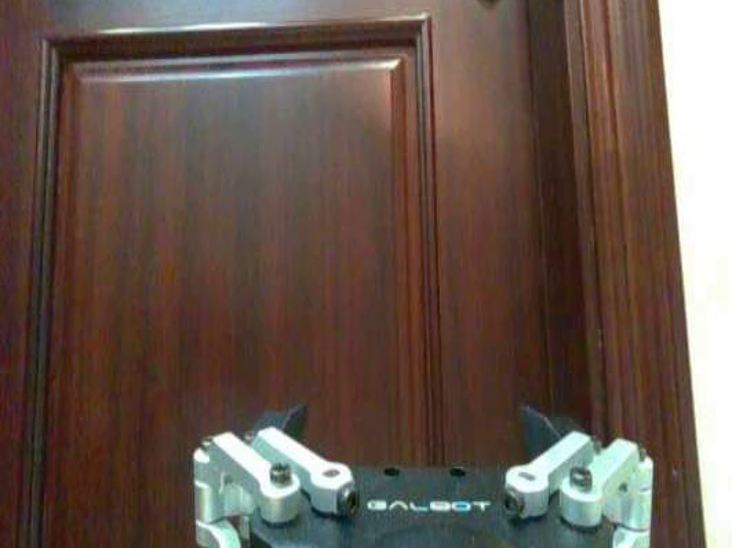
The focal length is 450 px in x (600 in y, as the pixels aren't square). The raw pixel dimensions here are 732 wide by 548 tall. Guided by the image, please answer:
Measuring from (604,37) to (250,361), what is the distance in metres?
0.409

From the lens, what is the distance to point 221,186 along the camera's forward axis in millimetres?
492

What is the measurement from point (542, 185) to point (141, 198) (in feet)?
1.407

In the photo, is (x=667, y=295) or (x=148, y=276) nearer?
(x=667, y=295)

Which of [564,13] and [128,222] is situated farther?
[128,222]

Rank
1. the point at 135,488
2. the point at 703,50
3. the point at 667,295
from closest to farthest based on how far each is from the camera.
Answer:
the point at 667,295 → the point at 703,50 → the point at 135,488

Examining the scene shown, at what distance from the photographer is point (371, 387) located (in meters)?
0.464

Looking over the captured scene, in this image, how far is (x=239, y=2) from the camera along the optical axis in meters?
0.507

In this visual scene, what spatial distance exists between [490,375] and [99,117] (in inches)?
18.63

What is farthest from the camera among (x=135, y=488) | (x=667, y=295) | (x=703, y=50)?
(x=135, y=488)

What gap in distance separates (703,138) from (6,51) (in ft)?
2.339

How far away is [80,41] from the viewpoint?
1.668 feet

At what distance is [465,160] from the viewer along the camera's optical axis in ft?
1.557

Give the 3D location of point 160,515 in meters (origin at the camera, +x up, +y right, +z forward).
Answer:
(-0.186, -0.210, 0.469)

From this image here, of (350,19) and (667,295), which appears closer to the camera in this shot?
(667,295)

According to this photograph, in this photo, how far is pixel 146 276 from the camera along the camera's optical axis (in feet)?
1.603

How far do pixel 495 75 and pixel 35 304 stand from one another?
52.5 centimetres

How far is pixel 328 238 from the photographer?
480 mm

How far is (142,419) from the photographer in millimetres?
477

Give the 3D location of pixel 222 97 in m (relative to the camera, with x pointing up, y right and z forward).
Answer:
(0.147, -0.158, 0.500)

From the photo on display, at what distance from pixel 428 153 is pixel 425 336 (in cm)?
14.8

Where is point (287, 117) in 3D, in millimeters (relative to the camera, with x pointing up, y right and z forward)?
(129, -86, 494)

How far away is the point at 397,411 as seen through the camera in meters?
0.460
